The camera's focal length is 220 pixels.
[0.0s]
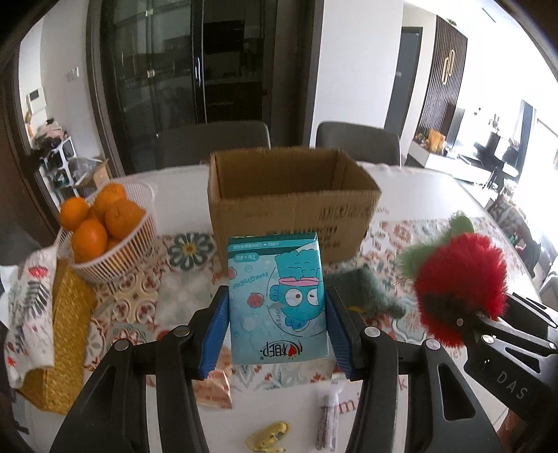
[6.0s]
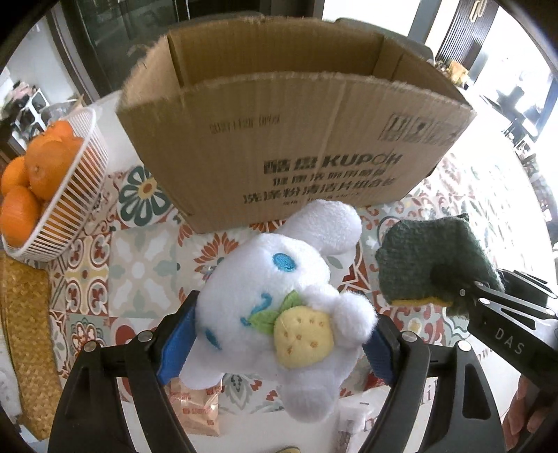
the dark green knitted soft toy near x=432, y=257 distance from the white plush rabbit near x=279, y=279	11.5 cm
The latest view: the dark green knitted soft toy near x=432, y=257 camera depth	12.3 cm
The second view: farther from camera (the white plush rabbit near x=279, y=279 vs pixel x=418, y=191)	pixel x=418, y=191
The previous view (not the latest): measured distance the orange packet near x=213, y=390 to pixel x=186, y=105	155.9 cm
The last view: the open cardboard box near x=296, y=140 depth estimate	10.5 cm
